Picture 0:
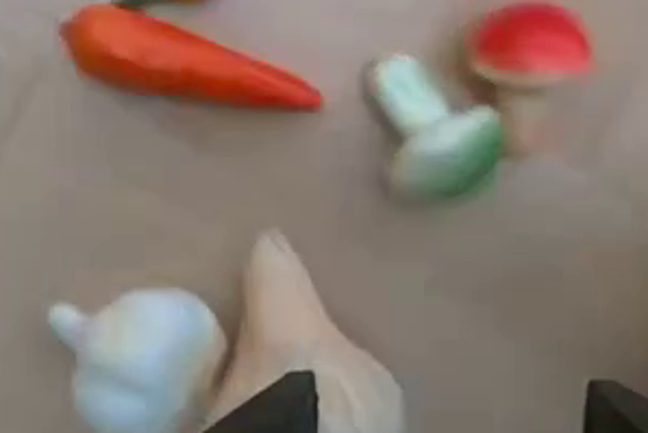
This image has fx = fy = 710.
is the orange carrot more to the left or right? left
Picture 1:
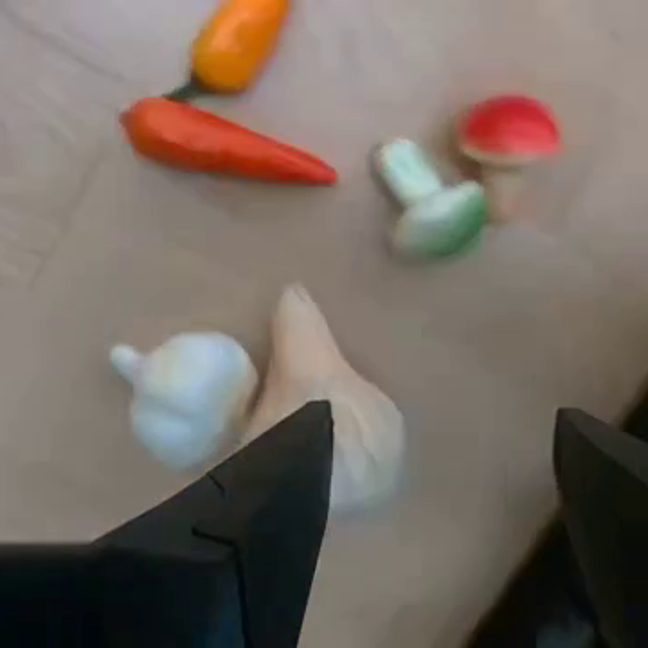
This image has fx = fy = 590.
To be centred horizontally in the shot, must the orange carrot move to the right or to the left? right
